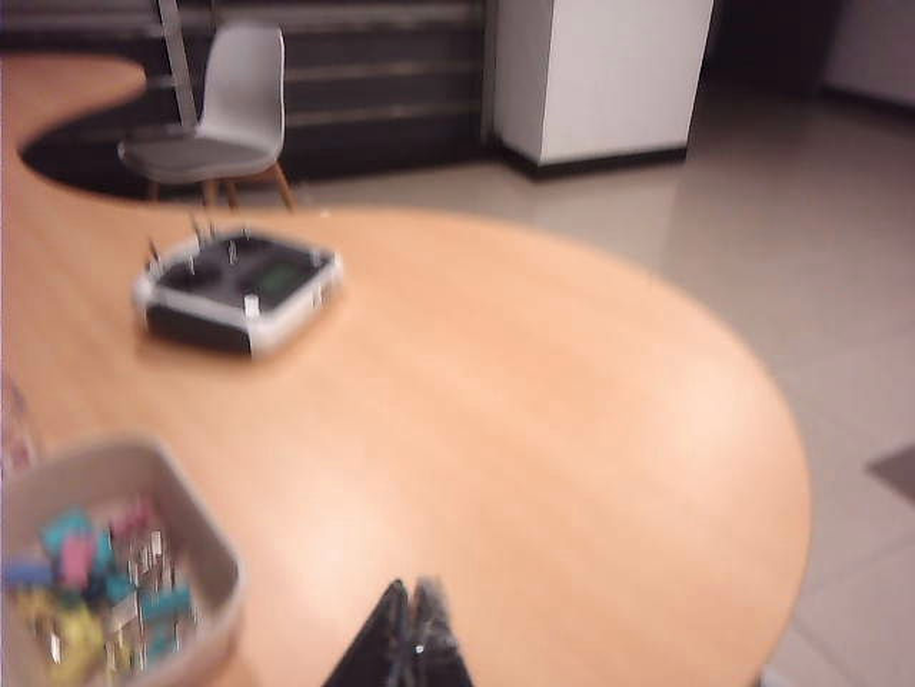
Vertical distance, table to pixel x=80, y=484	22 mm
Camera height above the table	321 mm
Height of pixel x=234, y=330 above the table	29 mm
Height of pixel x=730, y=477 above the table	0 mm
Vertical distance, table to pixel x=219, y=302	44 mm
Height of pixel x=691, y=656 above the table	0 mm
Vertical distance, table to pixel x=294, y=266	43 mm
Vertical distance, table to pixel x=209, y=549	25 mm
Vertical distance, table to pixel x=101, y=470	27 mm
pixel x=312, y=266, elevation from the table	41 mm
